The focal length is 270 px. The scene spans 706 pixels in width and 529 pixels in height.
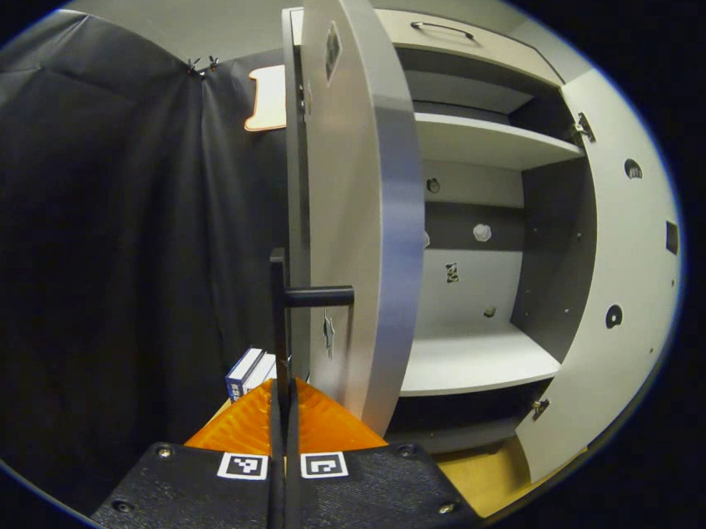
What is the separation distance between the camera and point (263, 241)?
26.3cm

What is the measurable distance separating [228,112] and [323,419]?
0.33m

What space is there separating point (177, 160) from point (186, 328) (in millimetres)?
221

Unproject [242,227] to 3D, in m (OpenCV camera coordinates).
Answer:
(-0.115, -0.045, 0.261)

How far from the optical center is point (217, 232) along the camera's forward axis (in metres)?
0.26

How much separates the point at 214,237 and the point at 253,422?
0.24m

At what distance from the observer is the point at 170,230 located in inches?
9.15

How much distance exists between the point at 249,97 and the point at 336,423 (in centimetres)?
33.6

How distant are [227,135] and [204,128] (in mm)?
38

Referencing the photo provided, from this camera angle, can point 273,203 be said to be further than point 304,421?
Yes

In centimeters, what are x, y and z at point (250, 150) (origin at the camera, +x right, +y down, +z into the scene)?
(-10.1, -13.9, 24.3)

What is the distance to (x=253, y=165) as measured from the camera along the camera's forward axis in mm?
247

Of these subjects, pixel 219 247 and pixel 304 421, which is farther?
pixel 219 247

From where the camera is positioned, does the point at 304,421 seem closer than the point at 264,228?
Yes

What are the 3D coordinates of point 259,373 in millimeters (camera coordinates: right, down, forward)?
(-66, 94, 176)

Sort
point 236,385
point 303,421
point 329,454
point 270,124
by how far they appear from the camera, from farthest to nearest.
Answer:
1. point 270,124
2. point 236,385
3. point 303,421
4. point 329,454

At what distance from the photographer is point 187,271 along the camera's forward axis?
0.816 ft

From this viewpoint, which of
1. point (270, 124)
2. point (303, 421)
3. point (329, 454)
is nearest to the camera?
point (329, 454)

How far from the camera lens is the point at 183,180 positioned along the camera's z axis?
8.92 inches

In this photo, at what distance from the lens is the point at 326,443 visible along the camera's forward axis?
0.07 m

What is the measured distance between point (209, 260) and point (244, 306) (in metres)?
0.07

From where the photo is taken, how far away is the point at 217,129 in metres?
0.24

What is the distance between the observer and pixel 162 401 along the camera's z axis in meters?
0.24
